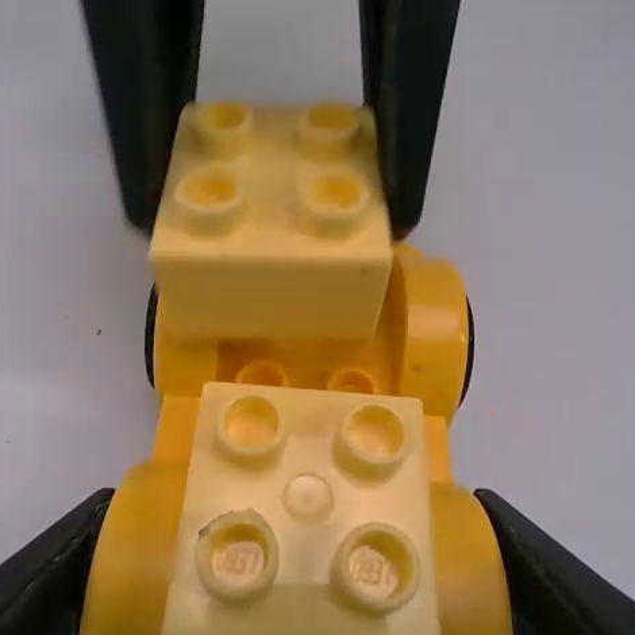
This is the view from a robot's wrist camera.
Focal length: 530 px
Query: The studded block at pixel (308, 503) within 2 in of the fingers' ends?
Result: yes
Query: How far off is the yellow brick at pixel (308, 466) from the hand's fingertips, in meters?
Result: 0.031 m
